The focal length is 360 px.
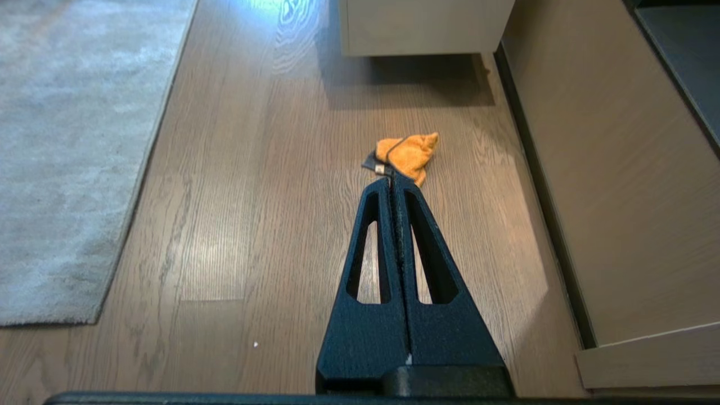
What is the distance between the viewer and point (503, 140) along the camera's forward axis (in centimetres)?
89.8

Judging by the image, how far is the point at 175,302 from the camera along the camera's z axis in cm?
71.1

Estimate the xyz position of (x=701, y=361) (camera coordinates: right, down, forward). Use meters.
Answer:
(0.407, 0.187, 0.413)

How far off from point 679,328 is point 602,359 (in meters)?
0.155

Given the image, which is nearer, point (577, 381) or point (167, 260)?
point (577, 381)

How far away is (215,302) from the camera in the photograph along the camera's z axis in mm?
710

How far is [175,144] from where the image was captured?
35.28 inches

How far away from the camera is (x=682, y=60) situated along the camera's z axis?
0.469 meters

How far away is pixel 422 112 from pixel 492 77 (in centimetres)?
25.4

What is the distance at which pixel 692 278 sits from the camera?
450mm

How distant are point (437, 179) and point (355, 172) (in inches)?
7.67

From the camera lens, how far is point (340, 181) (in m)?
0.840

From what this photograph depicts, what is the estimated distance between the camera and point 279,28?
110.9 centimetres

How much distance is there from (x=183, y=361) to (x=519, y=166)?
32.84 inches

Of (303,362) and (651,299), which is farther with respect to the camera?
(303,362)

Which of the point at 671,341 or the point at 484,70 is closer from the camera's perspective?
the point at 671,341

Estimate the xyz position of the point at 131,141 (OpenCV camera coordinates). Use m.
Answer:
(-0.565, -0.154, 0.893)
